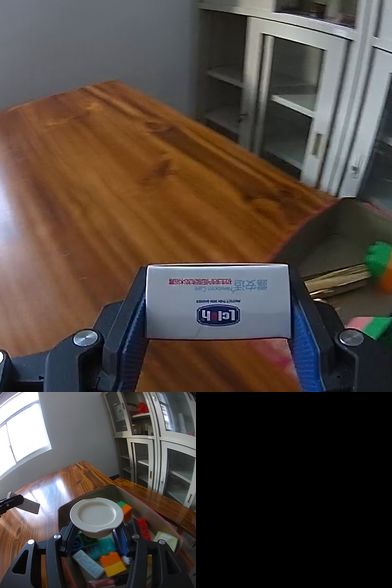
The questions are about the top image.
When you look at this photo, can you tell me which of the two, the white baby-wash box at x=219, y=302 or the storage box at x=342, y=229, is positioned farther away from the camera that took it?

The storage box.

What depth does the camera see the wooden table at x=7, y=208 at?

36.0cm.

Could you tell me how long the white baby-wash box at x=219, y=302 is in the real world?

4.7cm.

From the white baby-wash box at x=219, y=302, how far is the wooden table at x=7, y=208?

37.2cm.

